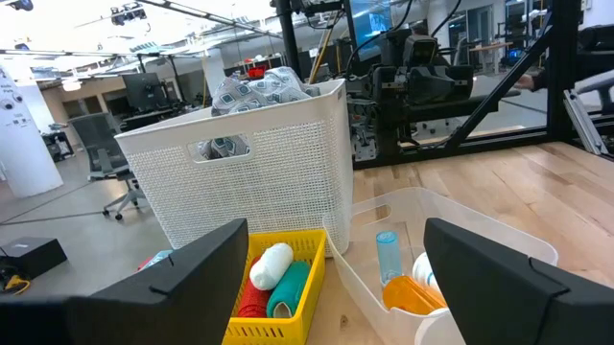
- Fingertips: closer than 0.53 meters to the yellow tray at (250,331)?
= Yes
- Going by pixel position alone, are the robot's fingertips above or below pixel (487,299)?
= Above
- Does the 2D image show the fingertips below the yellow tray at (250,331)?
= No
